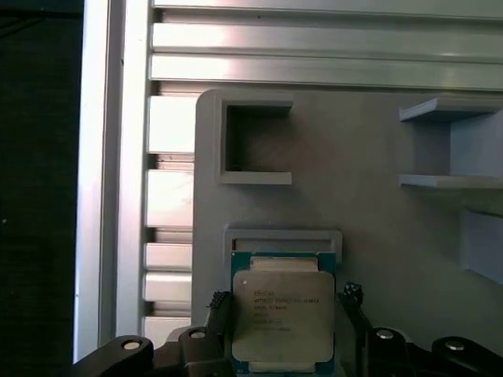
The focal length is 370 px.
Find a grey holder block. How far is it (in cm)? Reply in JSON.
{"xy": [461, 135], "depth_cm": 18.3}
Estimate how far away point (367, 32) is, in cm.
20.1
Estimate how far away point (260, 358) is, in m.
0.153
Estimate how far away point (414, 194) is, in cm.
19.4
